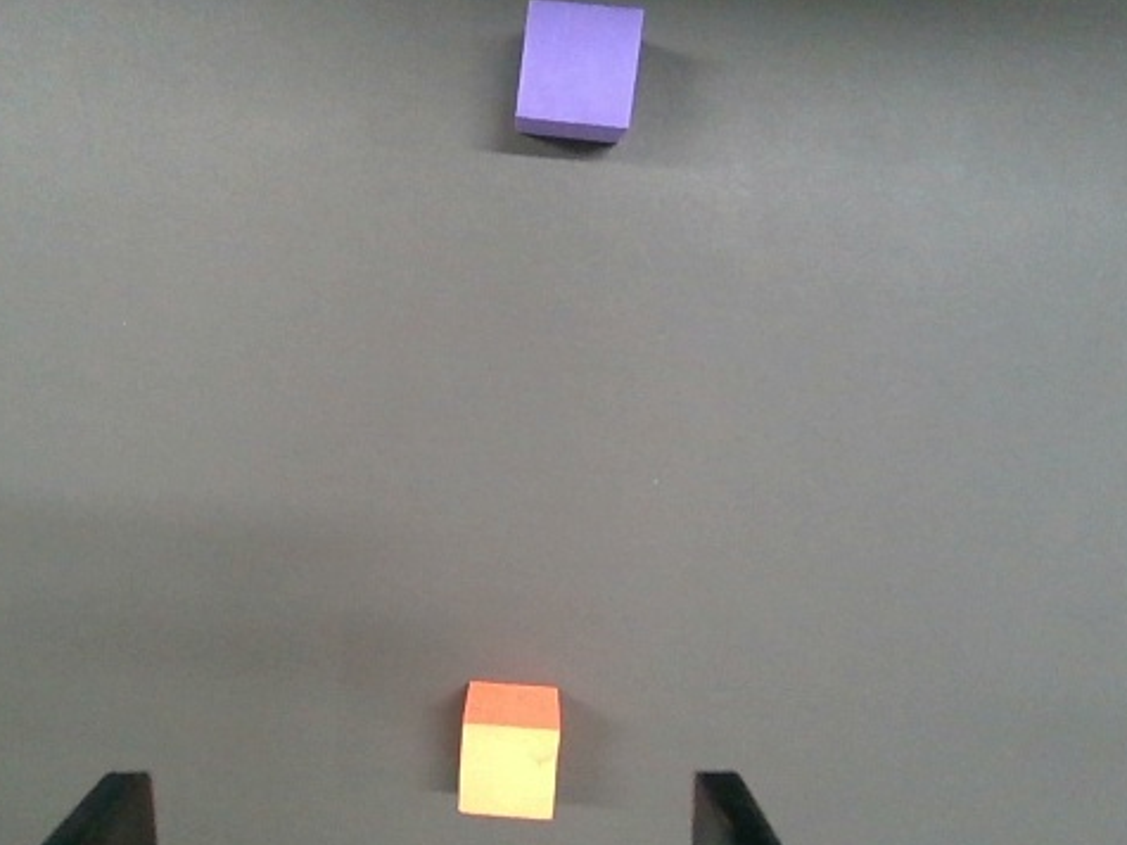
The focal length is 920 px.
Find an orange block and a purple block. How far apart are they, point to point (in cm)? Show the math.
Orange block: at (511, 751), depth: about 56.6 cm
Purple block: at (577, 70), depth: about 48.2 cm
Difference across the image: about 38.5 cm
Depth difference = 56.6 - 48.2 = 8.4 cm
Distance = sqrt(difference across the image^2 + depth difference^2) = sqrt(38.5^2 + 8.4^2) = 39.4 cm
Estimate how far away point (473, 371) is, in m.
0.576
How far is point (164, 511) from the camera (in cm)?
61.0
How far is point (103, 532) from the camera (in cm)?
61.6
